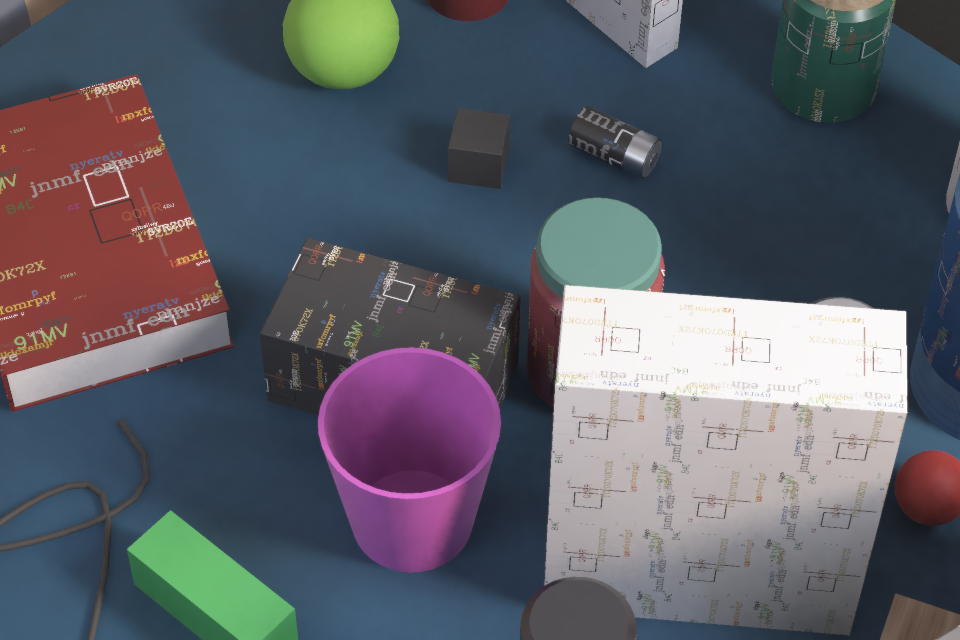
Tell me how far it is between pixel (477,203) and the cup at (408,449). 0.6 feet
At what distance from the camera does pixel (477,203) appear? 4.7 feet
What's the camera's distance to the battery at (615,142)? 4.7 feet
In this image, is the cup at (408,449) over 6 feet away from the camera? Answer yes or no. no
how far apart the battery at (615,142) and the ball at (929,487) 1.0 feet
